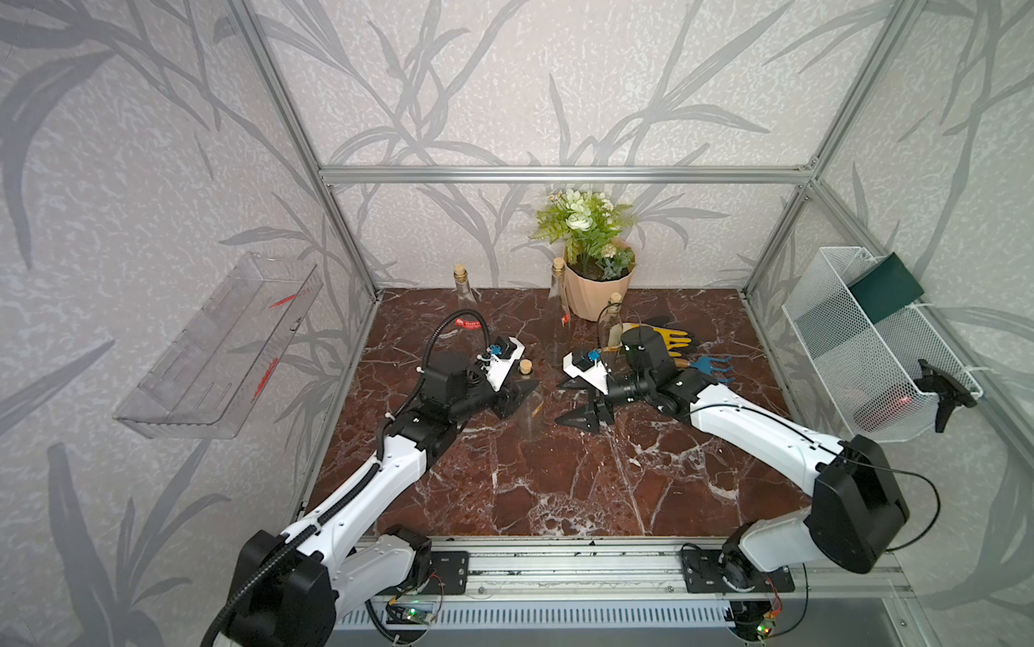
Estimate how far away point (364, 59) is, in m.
0.792
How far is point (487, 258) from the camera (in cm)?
118.7
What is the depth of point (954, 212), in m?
0.656
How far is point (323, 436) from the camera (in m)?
0.985
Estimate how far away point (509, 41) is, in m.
0.774
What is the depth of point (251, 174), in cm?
77.7
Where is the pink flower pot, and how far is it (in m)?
(588, 298), 1.057 m
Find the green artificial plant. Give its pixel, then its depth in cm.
(591, 226), 96.4 cm
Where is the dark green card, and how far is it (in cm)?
(885, 288), 73.9 cm
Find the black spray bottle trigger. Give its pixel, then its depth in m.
(952, 392), 0.552 m
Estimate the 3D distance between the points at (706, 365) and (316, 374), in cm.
100.5
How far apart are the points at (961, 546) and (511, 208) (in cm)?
110.3
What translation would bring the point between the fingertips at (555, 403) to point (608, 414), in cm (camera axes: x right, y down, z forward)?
8.8, 0.6, -6.7
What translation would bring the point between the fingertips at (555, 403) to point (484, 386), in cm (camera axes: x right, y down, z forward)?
-12.4, -4.1, -5.9
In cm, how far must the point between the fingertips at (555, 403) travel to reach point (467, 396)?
17.2
